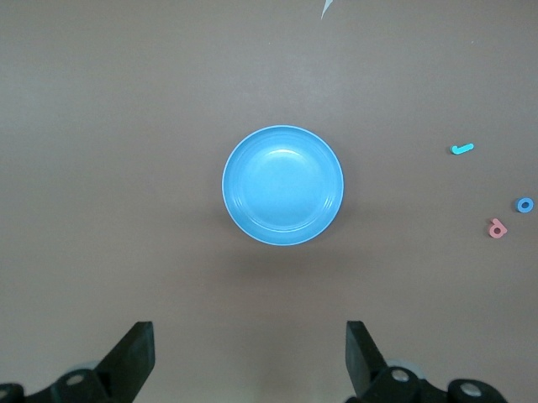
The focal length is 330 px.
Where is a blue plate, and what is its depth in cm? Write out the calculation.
Location: (282, 178)
Opposite edges: (228, 158), (336, 212)
Span in pixels = √((336 - 228)² + (212 - 158)²) = 121 px
True span ≈ 19.7 cm
Distance from the camera = focal length · true span / span in pixels = 330 · 19.7 / 121 = 53.7 cm
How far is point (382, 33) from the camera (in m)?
0.496
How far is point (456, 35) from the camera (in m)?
0.489
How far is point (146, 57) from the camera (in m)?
0.527
